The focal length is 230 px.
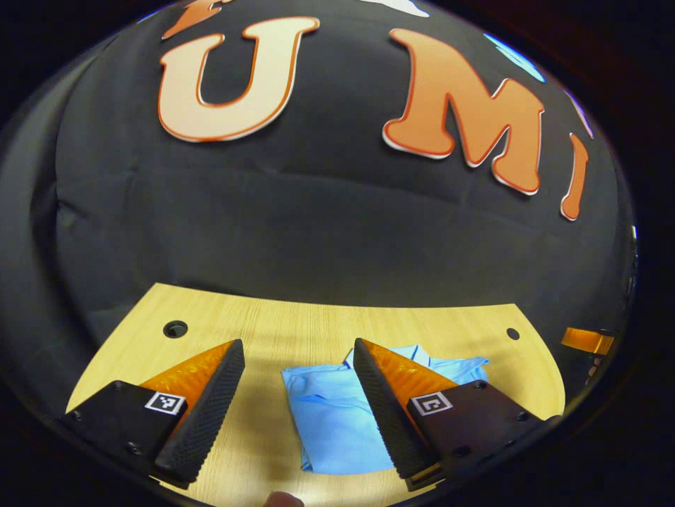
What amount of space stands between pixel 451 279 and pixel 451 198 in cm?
21.9

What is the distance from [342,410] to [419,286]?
0.34 metres

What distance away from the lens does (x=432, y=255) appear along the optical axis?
1.443ft

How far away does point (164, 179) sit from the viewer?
0.30 meters

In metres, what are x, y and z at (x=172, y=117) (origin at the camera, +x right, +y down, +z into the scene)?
(-0.264, -0.274, 0.237)

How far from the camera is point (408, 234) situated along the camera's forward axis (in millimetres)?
416

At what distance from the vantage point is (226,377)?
3.67 inches

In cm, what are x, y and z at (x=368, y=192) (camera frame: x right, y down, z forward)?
(5.3, -11.4, 36.2)

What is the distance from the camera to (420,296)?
514mm

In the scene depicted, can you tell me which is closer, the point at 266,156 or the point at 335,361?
the point at 266,156

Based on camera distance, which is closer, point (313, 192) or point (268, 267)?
point (313, 192)

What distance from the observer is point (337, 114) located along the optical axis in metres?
0.28

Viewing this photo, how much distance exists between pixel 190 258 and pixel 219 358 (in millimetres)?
392

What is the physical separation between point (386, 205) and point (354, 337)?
0.30m

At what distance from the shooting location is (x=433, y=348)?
1.374 feet

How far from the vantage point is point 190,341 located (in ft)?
1.10

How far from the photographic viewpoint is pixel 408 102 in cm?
26.7

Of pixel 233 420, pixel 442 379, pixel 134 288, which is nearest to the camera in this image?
pixel 442 379

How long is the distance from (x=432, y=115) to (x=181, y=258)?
1.892 feet

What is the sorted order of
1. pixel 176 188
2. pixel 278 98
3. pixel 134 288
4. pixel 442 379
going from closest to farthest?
1. pixel 442 379
2. pixel 278 98
3. pixel 176 188
4. pixel 134 288

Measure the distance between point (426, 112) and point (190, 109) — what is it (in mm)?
383

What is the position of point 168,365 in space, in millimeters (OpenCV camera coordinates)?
(-289, 229, 266)

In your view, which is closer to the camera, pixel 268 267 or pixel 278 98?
pixel 278 98
